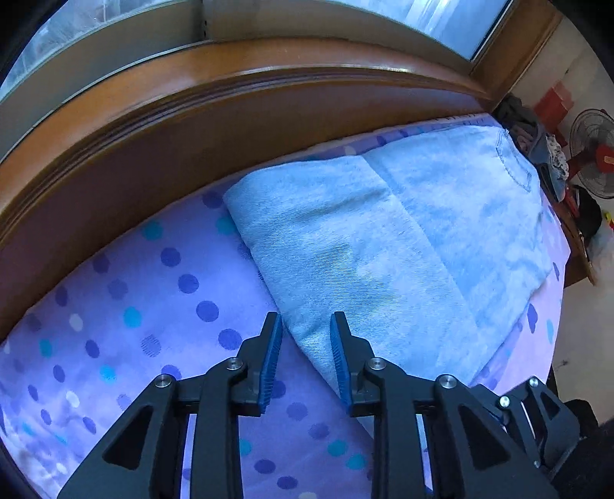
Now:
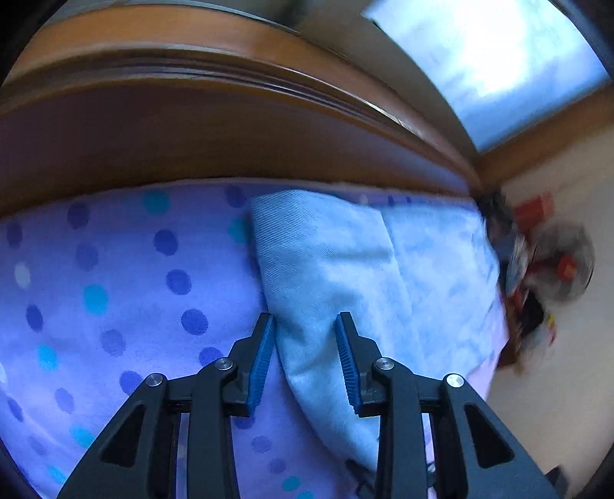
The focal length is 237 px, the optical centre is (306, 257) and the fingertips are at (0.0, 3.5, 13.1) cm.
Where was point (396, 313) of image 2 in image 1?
[414, 248]
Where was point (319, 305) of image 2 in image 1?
[302, 266]
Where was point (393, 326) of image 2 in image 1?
[414, 263]
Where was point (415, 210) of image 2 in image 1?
[412, 141]
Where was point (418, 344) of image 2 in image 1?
[450, 278]
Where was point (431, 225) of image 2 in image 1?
[439, 149]
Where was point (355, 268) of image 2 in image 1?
[340, 218]
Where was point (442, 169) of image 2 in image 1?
[434, 92]
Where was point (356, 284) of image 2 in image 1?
[345, 233]
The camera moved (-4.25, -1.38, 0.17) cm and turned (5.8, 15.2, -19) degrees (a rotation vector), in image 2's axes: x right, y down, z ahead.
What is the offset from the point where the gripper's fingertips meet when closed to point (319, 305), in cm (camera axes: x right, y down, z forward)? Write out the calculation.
Match in image 1: (302, 266)
Lens distortion: small
Corrected for the turn = (302, 266) rotated by (-5.8, -15.2, 19) degrees = (231, 278)
Shift in x = 231 - 319 = -88 px
Pixels from centre = 231 - 306 = -75 px
Depth = (focal length · move right - pixels from centre · move ahead) / shift = (237 · (-4.25) - (-75) · 0.17) / (-88) = (-1007.25 - (-12.75)) / (-88) = -994.5 / (-88) = 11.3 cm
Right of the camera = (x - centre x) · depth / focal length = (319 - 306) · 11.3 / 237 = 0.6 cm
Down from the camera = (y - centre y) · depth / focal length = (305 - 257) · 11.3 / 237 = 2.3 cm
From the fingertips = (right, down, depth) - fingertips = (0.6, 2.3, 11.3) - (0.0, 3.5, 13.1) = (0.6, -1.2, -1.8) cm
Between the fingers? maybe
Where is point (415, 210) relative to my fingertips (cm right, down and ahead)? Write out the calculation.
Match in image 1: (412, 141)
Lens distortion: too large to triangulate
Depth ≈ 27.9 cm
Right of the camera ≈ 14.0 cm
Down from the camera ≈ -6.0 cm
From the fingertips = (right, down, depth) - fingertips = (14.0, -6.0, 27.9) - (0.0, 3.5, 13.1) = (14.0, -9.5, 14.8) cm
Between the fingers? no
